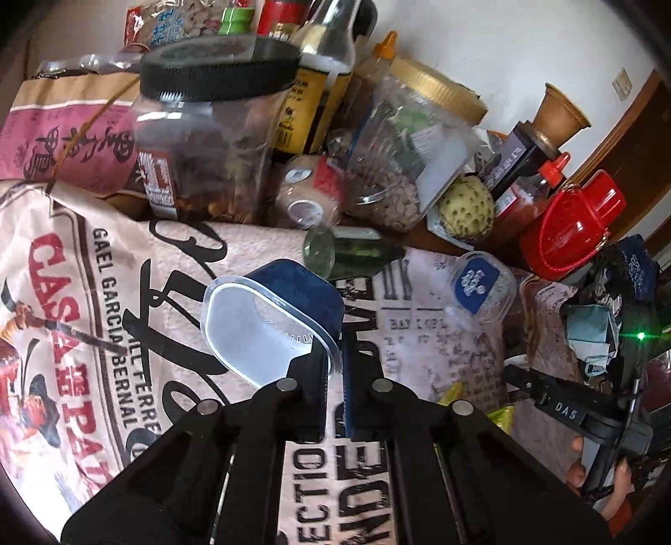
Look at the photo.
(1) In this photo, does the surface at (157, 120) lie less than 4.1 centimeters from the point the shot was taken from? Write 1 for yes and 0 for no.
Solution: 0
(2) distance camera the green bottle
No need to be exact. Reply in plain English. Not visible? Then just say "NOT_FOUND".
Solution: The camera sees the green bottle at a depth of 18 centimeters.
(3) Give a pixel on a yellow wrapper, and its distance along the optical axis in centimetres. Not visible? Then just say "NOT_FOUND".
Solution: (501, 419), 16 centimeters
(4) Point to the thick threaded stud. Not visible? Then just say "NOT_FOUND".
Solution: NOT_FOUND
